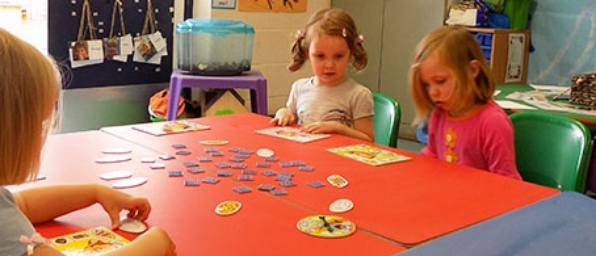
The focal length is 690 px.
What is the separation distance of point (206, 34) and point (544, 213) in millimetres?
3106

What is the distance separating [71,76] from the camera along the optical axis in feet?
13.8

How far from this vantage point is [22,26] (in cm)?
584

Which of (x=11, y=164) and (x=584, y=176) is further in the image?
(x=584, y=176)

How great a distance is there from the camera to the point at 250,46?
4.51m

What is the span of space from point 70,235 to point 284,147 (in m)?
0.84

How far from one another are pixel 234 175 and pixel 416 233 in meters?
0.52

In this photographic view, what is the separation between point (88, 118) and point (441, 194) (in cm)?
325

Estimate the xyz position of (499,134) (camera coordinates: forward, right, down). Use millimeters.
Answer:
(2038, 597, 19)

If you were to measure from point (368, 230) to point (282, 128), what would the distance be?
3.33 ft

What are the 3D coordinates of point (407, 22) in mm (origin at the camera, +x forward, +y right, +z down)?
(4962, 793, -760)

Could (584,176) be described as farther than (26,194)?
Yes

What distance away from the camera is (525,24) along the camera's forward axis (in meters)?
4.77

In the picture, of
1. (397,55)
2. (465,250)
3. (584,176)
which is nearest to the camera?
(465,250)

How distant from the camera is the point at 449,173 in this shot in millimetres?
1756

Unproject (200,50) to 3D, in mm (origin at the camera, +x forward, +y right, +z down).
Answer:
(4288, -606, -481)

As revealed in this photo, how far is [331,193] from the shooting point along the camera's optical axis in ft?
5.03

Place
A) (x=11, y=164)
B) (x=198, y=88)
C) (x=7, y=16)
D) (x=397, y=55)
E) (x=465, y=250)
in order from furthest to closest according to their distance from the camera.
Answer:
(x=7, y=16)
(x=397, y=55)
(x=198, y=88)
(x=465, y=250)
(x=11, y=164)

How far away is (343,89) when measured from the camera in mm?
2588

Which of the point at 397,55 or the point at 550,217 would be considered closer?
the point at 550,217

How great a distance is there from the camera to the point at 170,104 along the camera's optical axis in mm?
4020

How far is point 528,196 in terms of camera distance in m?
1.58

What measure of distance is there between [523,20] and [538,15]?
0.15 meters
